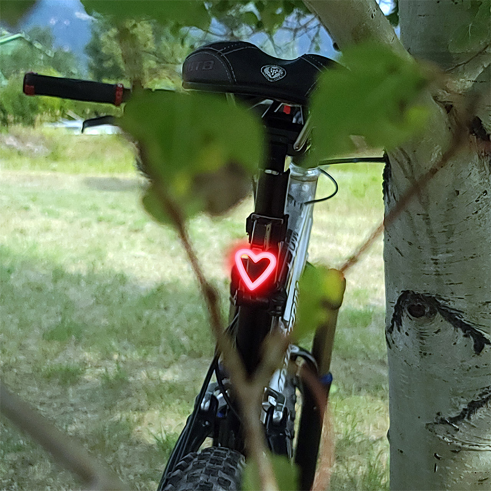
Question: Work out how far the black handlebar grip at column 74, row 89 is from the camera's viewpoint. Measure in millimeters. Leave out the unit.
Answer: 832

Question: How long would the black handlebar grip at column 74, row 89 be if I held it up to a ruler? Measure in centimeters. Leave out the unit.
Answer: 10.5

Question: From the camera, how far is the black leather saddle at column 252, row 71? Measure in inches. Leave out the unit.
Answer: 41.6

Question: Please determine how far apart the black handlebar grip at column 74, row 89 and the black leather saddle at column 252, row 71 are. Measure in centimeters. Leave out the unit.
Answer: 29.7

